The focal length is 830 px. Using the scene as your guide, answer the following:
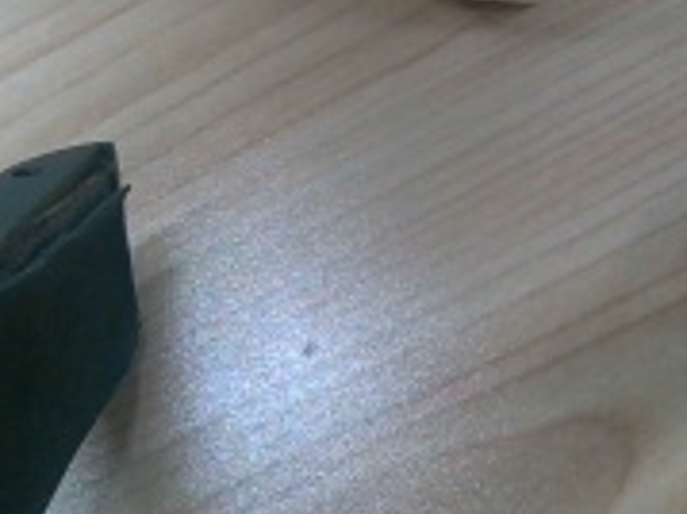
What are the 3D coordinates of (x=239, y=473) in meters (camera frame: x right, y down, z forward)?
(-0.011, 0.024, 0.094)

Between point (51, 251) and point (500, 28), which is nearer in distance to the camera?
point (51, 251)

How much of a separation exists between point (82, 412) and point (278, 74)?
2.14 inches

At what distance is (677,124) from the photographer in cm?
10.8

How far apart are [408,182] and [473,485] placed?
3.8cm

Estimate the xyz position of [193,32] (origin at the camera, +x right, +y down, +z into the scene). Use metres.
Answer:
(-0.021, -0.032, 0.117)

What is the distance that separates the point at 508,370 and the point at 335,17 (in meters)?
0.055

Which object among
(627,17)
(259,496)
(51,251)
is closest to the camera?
(51,251)

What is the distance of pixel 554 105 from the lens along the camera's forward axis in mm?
110

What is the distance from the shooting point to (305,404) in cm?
9.6

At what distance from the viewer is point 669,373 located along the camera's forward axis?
9.6cm

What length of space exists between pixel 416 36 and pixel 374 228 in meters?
0.030

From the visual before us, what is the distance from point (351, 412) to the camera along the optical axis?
0.096 m

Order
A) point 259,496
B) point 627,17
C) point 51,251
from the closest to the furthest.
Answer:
point 51,251
point 259,496
point 627,17

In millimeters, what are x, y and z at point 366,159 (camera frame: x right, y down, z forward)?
(3, -13, 108)

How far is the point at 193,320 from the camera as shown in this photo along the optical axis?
101 mm

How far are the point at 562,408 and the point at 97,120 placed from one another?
7.0cm

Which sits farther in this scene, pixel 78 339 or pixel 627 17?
pixel 627 17

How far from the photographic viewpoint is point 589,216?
104mm

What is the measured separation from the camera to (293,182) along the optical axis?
107mm

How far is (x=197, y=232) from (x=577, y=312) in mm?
48

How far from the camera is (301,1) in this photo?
4.67 inches

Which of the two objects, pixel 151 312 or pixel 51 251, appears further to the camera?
pixel 151 312
